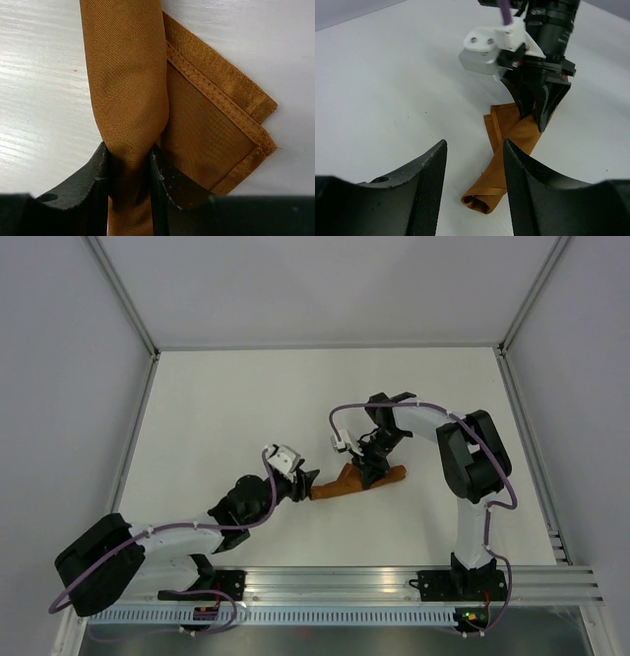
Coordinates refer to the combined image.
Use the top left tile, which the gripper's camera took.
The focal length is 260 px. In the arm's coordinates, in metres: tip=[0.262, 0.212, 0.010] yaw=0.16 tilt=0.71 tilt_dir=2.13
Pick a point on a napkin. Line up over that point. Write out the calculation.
Napkin: pixel (127, 77)
Going straight down, the gripper lands at: (129, 152)
Error right in the image ~ 0.006 m
Error up in the image ~ 0.045 m
Image right, in the arm's axes = (cos(yaw), sin(yaw)) = (cos(0.16), sin(0.16)) = (0.987, 0.159)
Image up, in the arm's axes = (-sin(yaw), cos(yaw)) = (-0.159, 0.987)
Move = error right * image right + error up * image up = 0.006 * (0.987, 0.159) + 0.045 * (-0.159, 0.987) = (-0.001, 0.045) m
Goal = tip + move = (0.262, 0.212) + (-0.001, 0.045) = (0.261, 0.257) m
Distance to move = sqrt((-0.001)**2 + 0.045**2) = 0.045 m
Lined up before the move (within 0.02 m)? 0.045 >= 0.02, so no
